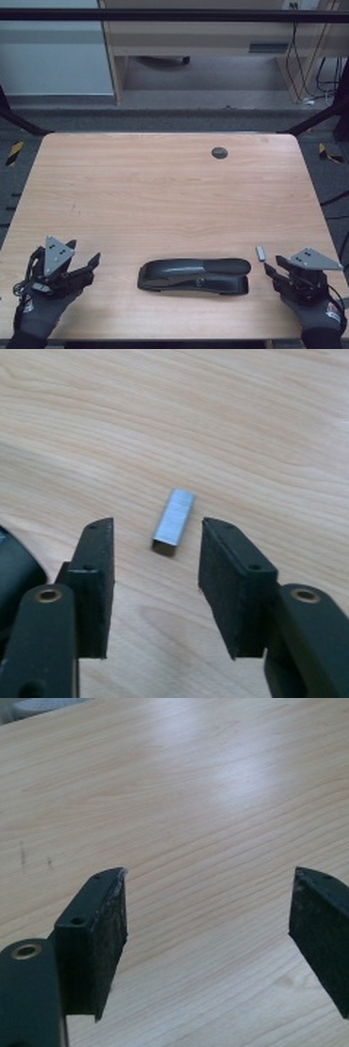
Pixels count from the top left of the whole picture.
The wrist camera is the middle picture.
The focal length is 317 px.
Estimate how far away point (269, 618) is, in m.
0.07
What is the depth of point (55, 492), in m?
0.18
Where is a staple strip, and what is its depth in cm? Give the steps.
Pixel: (172, 521)
Edge pixels: (161, 553), (184, 490)
Apparent span = sqrt((184 - 161)**2 + (553 - 490)**2) = 67 px
Physical span ~ 3.6 cm
Distance = focal length * physical span / apparent span = 317 * 3.6 / 67 = 17.0 cm
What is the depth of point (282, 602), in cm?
6.7
